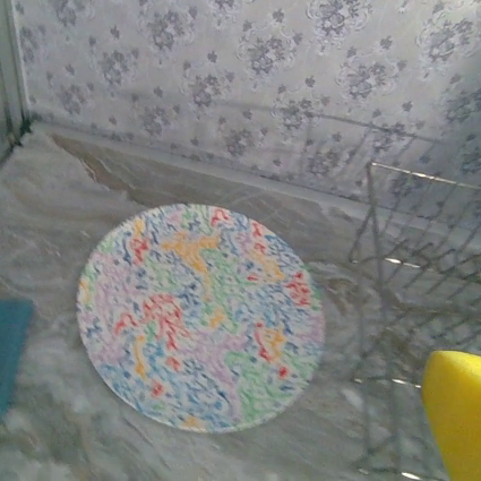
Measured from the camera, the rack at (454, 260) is 56.5 centimetres away.
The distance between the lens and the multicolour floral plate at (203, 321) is 45.4 centimetres.
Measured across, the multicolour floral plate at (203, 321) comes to 25.1 centimetres.
